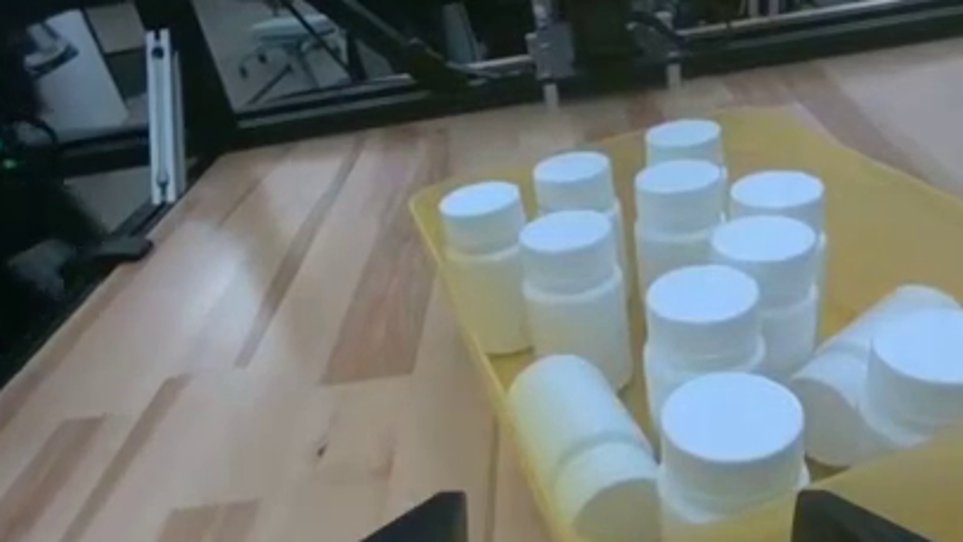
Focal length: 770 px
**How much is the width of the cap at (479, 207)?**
~3.4 cm

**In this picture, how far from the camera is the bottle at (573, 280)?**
~28.9 cm

